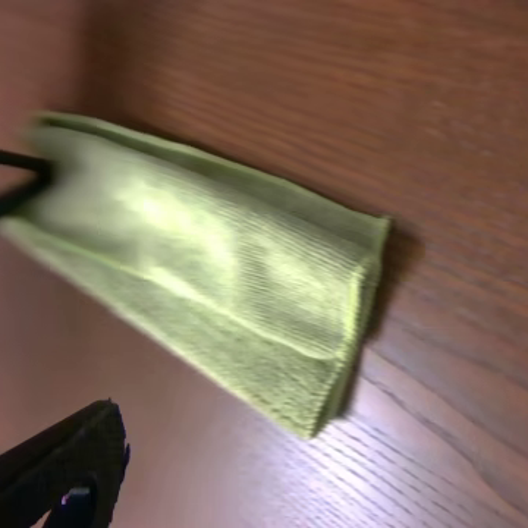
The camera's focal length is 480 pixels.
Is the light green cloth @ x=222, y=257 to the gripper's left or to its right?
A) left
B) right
A
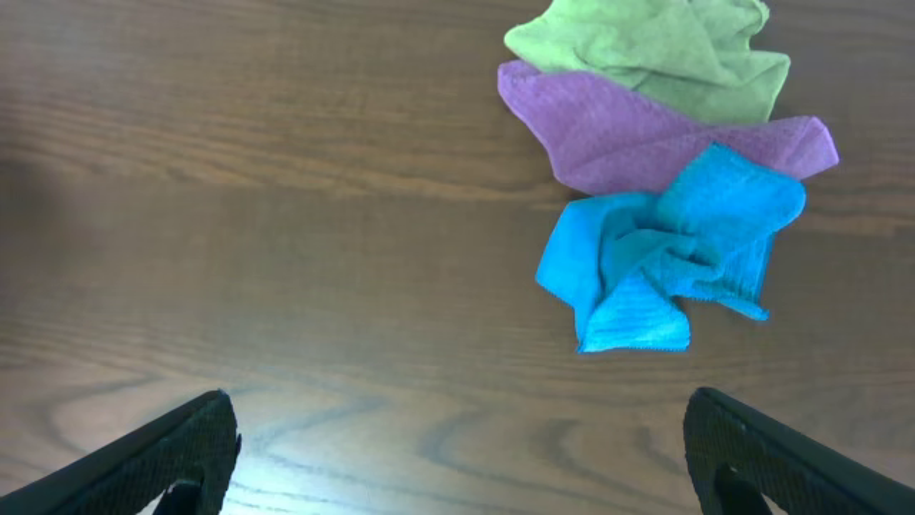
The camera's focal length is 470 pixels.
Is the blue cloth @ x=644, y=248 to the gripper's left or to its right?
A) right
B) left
A
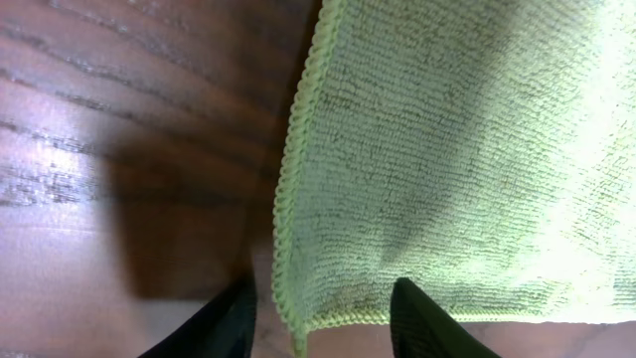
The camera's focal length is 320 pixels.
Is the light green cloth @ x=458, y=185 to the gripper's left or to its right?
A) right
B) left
A
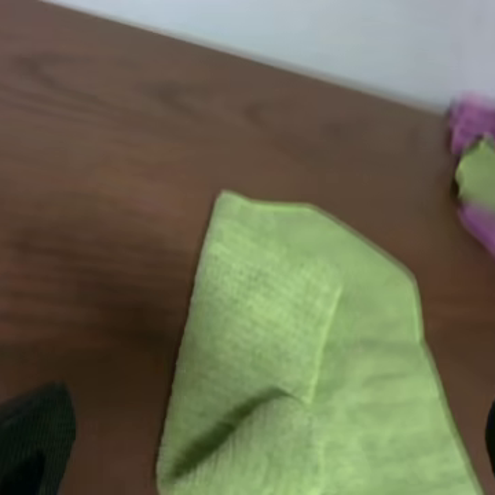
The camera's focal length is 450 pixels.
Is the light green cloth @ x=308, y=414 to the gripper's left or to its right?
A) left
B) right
B
